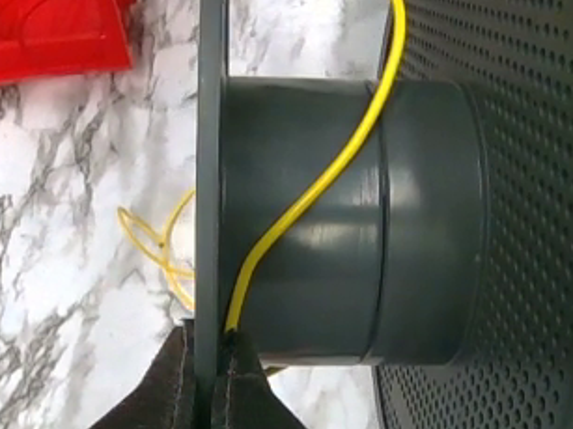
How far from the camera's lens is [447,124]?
6.71 inches

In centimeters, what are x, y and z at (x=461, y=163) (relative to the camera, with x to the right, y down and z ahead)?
(3.9, -1.1, 16.6)

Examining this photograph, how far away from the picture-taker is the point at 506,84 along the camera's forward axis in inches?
6.09

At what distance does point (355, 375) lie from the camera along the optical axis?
1.524ft

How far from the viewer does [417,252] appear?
6.42 inches

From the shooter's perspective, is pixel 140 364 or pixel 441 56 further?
pixel 140 364

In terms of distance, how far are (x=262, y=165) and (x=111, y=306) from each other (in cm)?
34.4

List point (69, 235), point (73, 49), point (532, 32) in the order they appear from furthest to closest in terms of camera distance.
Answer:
point (69, 235) > point (73, 49) > point (532, 32)

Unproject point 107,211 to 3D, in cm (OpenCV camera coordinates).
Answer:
(-12.1, -0.2, 48.8)

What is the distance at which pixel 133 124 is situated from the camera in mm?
492

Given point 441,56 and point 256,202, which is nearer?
point 256,202

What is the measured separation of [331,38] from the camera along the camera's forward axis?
19.20 inches

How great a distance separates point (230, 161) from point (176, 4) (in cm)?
36.4

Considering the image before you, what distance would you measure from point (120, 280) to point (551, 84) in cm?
38.7

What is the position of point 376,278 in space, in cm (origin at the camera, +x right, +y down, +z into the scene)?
(2.0, 1.5, 16.6)

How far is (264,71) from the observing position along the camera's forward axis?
489mm

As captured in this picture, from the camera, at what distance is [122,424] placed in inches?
3.66

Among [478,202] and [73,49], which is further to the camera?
[73,49]

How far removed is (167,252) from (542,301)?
368 millimetres

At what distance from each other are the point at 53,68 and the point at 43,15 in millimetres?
61

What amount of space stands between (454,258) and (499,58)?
0.143ft

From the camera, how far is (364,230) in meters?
0.164

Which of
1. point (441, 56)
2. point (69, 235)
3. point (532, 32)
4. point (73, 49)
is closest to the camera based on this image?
point (532, 32)
